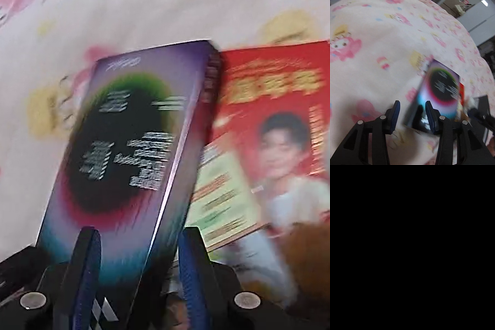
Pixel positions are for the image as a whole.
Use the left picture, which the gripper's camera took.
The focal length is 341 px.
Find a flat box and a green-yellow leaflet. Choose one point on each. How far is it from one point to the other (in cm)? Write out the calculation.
Flat box: pixel (132, 151), depth ≈ 17.7 cm
Green-yellow leaflet: pixel (223, 196), depth ≈ 16.2 cm
Offset across the image ≈ 4.9 cm
Depth offset = 17.7 − 16.2 = 1.5 cm
Total distance = √(offset across the image² + depth offset²) = √(4.9² + 1.5²) = 5.1 cm
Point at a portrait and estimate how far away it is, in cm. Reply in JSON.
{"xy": [286, 102], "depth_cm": 16.1}
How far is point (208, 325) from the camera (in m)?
0.07
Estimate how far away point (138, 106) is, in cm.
18.6
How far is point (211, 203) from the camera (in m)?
0.16
